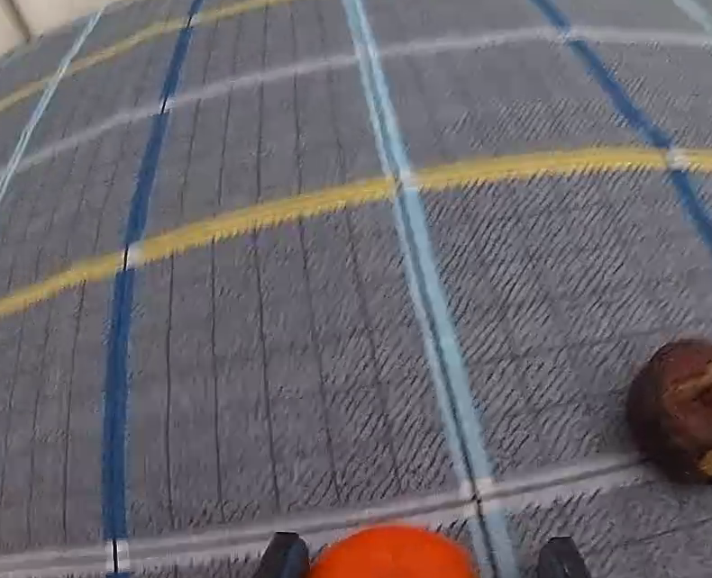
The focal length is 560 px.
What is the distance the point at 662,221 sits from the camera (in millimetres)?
172

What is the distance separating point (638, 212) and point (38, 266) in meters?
0.239

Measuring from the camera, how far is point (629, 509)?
11.9 cm

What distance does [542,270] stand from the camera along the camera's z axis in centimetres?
16.6

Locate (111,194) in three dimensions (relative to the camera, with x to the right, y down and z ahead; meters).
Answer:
(-0.109, -0.046, 0.230)

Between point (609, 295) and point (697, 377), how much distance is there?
4.9cm

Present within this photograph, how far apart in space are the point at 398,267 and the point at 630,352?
7.5 cm

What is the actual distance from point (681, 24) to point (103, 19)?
1.377ft

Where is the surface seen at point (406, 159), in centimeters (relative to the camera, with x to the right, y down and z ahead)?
(1.8, -4.9, 20.5)

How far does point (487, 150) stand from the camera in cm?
20.2

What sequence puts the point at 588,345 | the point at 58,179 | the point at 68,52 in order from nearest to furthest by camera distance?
the point at 588,345
the point at 58,179
the point at 68,52

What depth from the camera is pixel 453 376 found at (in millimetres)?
150

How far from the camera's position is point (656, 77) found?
0.737 feet

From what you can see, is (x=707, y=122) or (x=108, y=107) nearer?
(x=707, y=122)

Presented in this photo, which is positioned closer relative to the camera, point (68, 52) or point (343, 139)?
point (343, 139)

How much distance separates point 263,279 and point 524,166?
101 millimetres

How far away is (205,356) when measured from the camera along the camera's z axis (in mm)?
169

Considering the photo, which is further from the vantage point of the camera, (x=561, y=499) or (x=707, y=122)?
(x=707, y=122)

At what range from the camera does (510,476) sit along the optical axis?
0.428ft

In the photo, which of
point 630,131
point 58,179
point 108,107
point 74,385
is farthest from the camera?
point 108,107

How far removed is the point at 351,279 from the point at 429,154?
6.4 cm

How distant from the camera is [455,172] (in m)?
0.198

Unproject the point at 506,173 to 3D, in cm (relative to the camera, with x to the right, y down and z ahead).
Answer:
(5.3, -4.3, 19.4)
